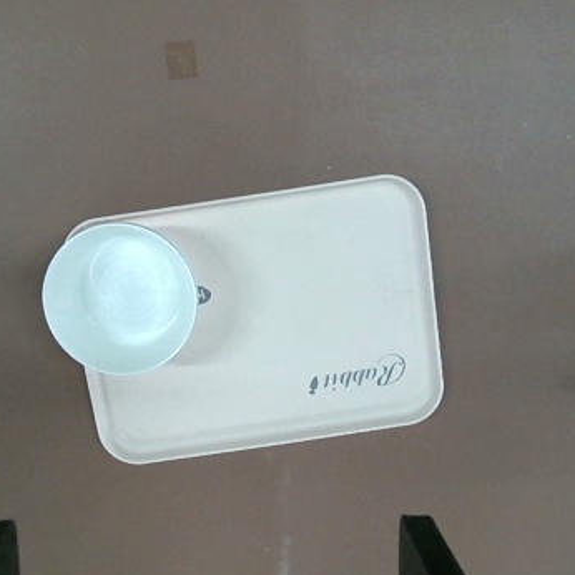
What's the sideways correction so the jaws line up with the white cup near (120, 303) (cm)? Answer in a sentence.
Laterally, the white cup near (120, 303) lies away from the gripper tips by 10.1 cm left.
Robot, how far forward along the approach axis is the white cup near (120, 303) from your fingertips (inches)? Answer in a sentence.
The axial distance from the jaws to the white cup near (120, 303) is 14.9 in.
